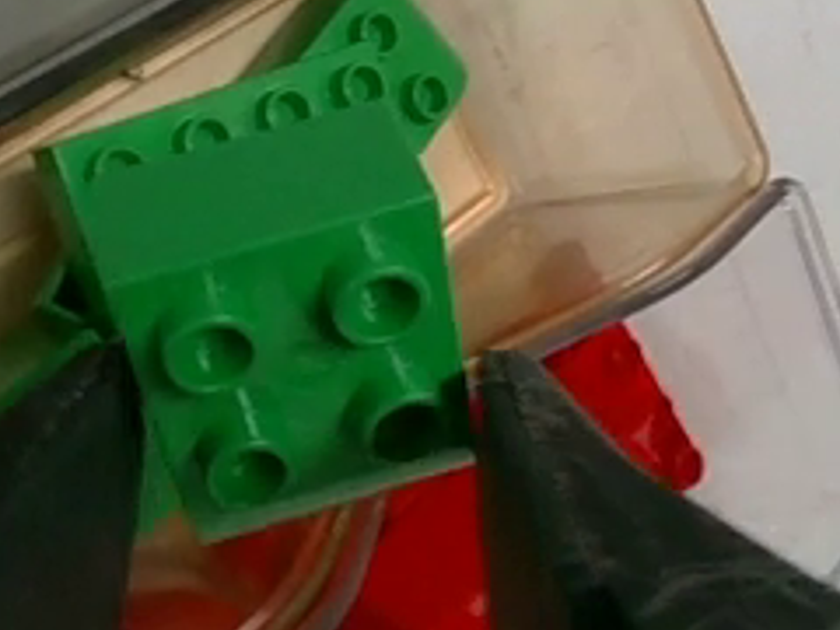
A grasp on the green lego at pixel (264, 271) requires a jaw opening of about 3.3 cm.
